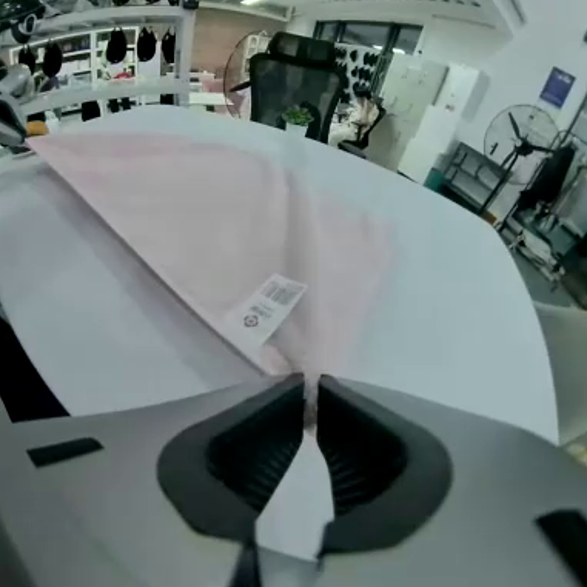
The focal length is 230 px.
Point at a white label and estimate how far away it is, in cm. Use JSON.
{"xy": [254, 319], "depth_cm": 17.1}
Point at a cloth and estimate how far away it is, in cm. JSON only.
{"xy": [218, 219], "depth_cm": 24.3}
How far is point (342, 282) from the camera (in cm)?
24.6
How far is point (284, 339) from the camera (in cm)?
16.5
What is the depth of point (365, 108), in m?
2.818
